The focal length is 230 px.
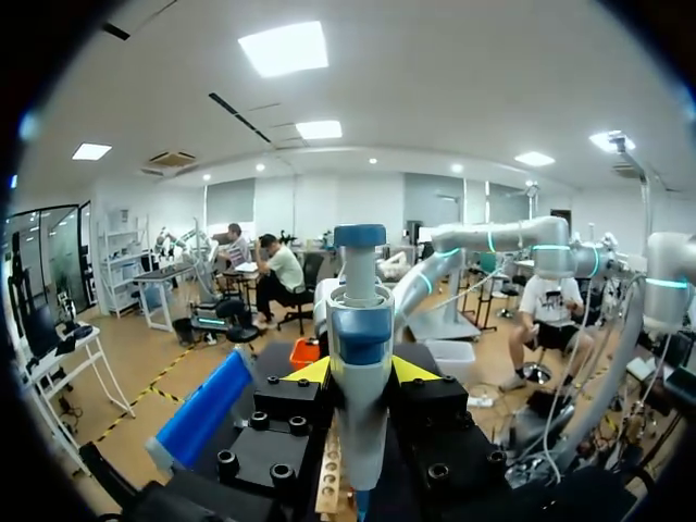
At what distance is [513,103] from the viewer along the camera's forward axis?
1512 mm

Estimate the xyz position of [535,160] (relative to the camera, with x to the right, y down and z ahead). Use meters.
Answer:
(3.222, -2.032, 2.913)

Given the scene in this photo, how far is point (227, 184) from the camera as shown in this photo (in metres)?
5.157

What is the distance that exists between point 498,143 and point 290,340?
13.365 feet

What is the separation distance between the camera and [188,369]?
5.378 ft

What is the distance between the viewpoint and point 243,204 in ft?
17.330

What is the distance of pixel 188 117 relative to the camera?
1.621m

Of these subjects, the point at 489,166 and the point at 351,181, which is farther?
the point at 351,181

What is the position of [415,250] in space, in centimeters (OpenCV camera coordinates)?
(128.0, -47.1, 504.0)

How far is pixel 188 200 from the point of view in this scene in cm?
470.7

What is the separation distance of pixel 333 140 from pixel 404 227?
283.5 cm

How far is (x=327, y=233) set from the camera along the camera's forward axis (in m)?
4.496

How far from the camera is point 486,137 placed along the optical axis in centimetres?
262.1

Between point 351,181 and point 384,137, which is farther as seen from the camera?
point 351,181

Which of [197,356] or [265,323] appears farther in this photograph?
[265,323]

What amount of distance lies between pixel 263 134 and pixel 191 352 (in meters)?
3.023

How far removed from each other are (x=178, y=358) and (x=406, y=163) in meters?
5.024
